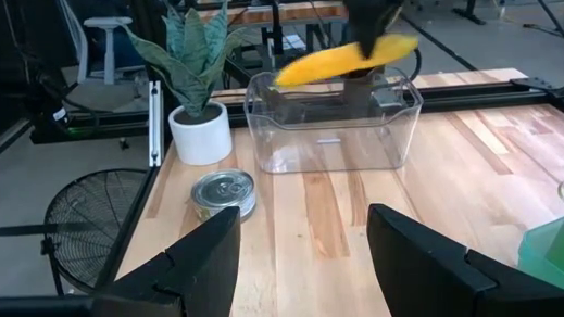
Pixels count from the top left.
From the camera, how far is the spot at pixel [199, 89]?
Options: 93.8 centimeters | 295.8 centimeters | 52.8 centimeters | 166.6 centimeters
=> 52.8 centimeters
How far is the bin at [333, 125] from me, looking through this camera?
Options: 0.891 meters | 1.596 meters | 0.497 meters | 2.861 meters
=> 0.497 meters
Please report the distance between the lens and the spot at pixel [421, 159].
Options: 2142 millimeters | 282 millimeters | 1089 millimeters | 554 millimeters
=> 554 millimeters
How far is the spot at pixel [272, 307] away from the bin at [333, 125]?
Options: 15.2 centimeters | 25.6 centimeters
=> 25.6 centimeters
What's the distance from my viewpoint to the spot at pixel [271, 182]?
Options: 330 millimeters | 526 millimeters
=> 526 millimeters
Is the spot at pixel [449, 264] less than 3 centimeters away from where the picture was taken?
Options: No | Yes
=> No
